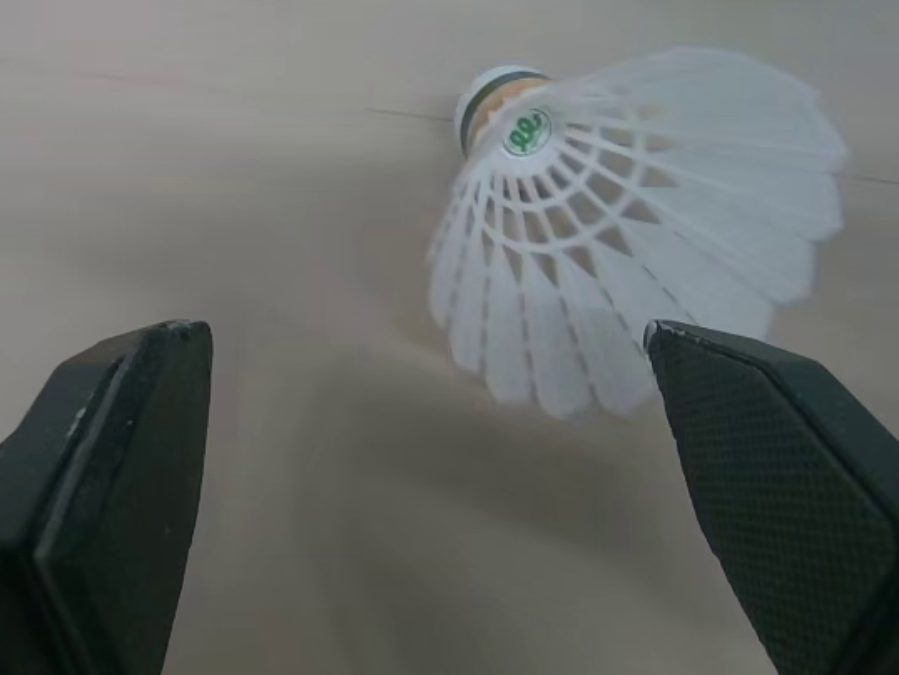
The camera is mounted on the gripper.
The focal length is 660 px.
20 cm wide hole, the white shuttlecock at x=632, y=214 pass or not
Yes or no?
Yes

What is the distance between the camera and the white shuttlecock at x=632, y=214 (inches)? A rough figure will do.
5 in

